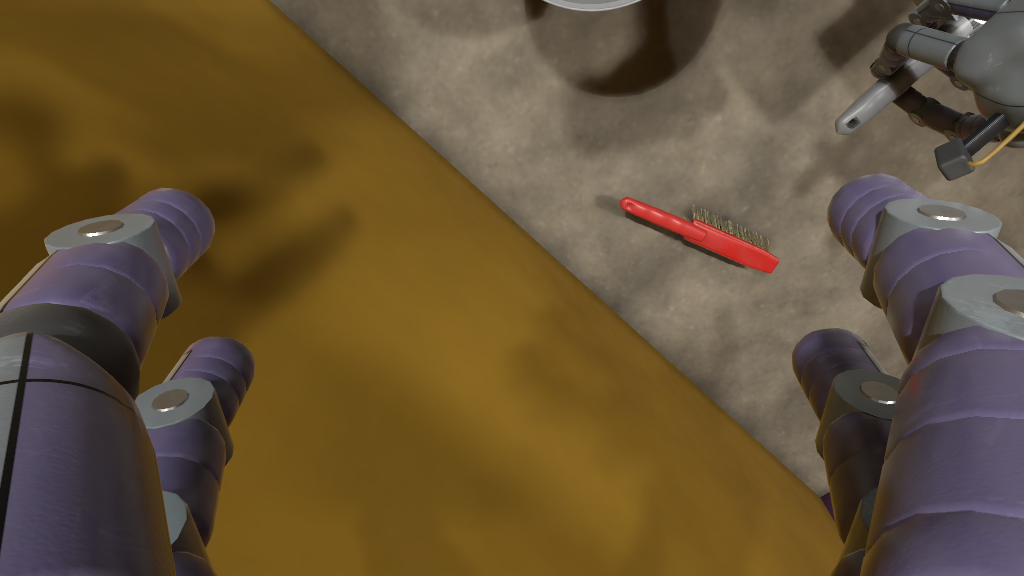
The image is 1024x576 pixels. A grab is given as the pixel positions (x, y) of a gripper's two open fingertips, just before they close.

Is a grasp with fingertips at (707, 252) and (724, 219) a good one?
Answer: Yes

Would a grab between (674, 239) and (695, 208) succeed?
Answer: Yes

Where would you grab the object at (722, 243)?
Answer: [[687, 243], [706, 213]]

